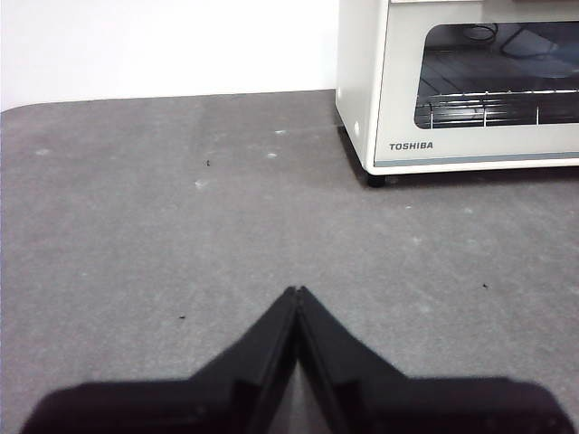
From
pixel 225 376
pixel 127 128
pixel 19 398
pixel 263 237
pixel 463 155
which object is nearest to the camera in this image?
pixel 225 376

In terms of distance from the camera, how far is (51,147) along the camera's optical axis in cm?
52.6

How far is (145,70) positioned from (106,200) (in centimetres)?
35.1

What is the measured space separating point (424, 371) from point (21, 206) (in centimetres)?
39.4

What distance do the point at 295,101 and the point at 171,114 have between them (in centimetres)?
19.6

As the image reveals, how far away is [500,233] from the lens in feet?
1.18

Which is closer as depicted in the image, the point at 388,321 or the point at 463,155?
the point at 388,321

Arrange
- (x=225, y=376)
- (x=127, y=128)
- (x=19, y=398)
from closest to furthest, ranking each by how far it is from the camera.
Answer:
1. (x=225, y=376)
2. (x=19, y=398)
3. (x=127, y=128)

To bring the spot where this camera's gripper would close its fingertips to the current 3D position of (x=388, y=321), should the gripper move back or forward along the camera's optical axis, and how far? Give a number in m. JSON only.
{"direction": "forward", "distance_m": 0.155}

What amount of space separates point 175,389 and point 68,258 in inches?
12.90

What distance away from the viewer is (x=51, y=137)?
0.55m

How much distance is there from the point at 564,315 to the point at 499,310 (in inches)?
1.66

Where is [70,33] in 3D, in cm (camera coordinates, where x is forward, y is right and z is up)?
(63.4, -34.8, 28.3)

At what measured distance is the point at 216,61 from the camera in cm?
68.3

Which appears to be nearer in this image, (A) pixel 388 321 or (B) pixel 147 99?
(A) pixel 388 321

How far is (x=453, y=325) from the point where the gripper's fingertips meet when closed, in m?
0.19

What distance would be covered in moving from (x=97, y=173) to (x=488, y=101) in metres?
0.41

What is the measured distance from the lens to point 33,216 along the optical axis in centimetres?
39.0

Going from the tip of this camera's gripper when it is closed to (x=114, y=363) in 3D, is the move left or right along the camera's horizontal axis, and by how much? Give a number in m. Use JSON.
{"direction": "left", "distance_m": 0.111}

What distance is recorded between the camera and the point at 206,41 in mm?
664

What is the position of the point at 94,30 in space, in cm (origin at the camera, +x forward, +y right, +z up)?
(63.6, -31.1, 28.9)

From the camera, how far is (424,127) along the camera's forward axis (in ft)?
1.25

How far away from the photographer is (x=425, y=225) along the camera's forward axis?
37.1 centimetres

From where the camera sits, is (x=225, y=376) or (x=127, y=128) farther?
(x=127, y=128)

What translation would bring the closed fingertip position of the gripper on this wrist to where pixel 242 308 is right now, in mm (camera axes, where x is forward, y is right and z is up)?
(165, -39, -34)

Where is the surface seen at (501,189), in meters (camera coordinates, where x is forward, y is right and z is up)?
(0.422, 0.210, 0.029)

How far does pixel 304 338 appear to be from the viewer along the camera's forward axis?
0.10 m
